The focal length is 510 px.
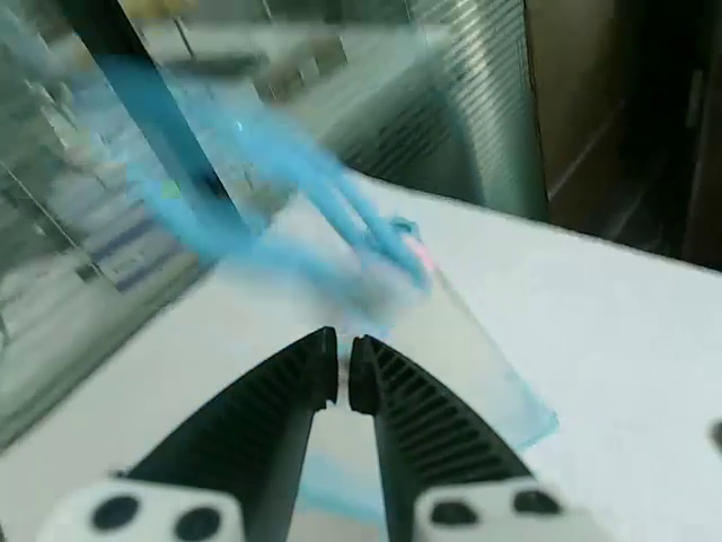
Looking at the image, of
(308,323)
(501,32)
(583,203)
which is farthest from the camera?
(583,203)

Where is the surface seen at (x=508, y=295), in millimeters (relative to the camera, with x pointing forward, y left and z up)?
(532, -142, -25)

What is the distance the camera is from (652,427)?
1.297ft

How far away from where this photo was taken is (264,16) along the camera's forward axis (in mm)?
710

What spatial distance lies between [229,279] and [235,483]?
0.65 m

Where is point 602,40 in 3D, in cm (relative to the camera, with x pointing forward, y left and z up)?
(132.7, -60.0, 60.2)

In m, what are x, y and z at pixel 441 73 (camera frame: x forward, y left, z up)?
(0.990, -0.135, 0.384)

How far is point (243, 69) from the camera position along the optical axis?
72.2 cm

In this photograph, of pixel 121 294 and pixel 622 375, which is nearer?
pixel 622 375

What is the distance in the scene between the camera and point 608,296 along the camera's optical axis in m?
0.49

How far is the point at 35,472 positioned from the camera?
563mm

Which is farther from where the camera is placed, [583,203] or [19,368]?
[583,203]

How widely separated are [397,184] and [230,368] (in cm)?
55.5

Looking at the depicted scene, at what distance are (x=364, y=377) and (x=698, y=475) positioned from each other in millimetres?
349

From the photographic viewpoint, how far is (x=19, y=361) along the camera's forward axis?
2.295ft

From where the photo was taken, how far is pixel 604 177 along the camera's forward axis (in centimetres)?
153.8

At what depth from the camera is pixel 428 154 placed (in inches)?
41.10

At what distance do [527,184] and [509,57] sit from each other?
0.32 metres

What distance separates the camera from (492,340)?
49.9 cm

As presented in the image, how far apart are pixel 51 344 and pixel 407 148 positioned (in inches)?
27.04

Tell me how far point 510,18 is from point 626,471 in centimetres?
94.2

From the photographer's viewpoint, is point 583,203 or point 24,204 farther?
point 583,203

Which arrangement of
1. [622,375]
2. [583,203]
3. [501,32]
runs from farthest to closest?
[583,203]
[501,32]
[622,375]
